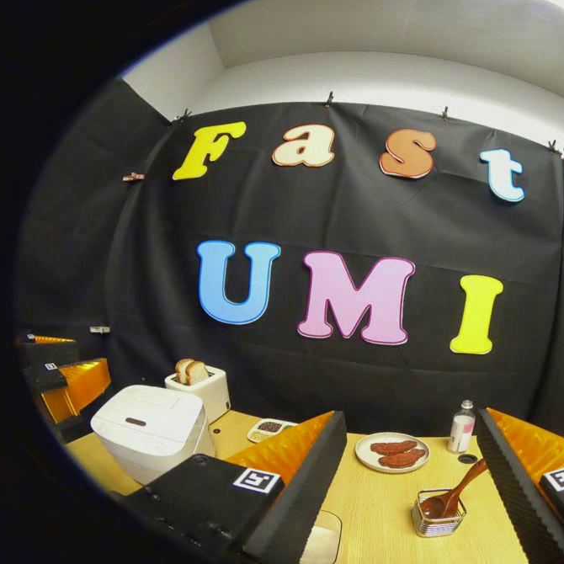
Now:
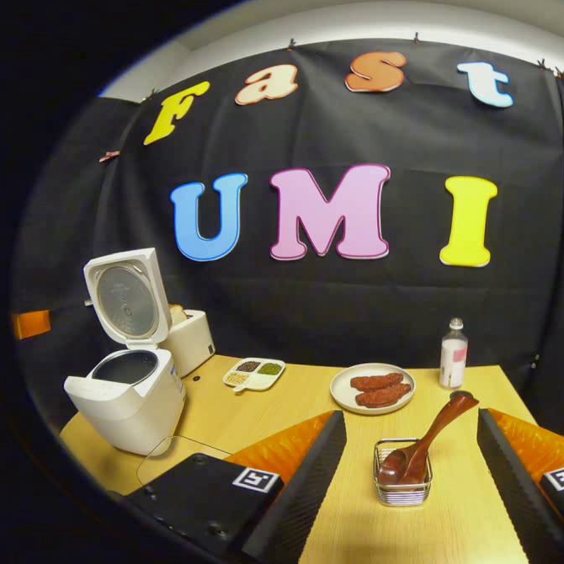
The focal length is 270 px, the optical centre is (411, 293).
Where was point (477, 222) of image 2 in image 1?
[484, 316]
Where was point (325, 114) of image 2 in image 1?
[359, 195]
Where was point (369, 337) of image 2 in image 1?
[383, 411]
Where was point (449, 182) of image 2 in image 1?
[463, 280]
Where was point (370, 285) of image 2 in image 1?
[388, 367]
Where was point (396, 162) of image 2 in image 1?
[420, 257]
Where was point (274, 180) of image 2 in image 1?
[307, 259]
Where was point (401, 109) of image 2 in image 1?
[427, 199]
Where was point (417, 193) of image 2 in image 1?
[435, 288]
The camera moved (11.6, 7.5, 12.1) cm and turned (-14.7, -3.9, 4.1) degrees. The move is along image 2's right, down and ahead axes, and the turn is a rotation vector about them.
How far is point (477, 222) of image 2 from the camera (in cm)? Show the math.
In image 1: (484, 316)
Lens distortion: too large to triangulate
Estimated depth ≈ 76.9 cm
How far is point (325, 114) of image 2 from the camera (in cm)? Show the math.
In image 1: (359, 195)
Lens distortion: too large to triangulate
Estimated depth ≈ 63.6 cm
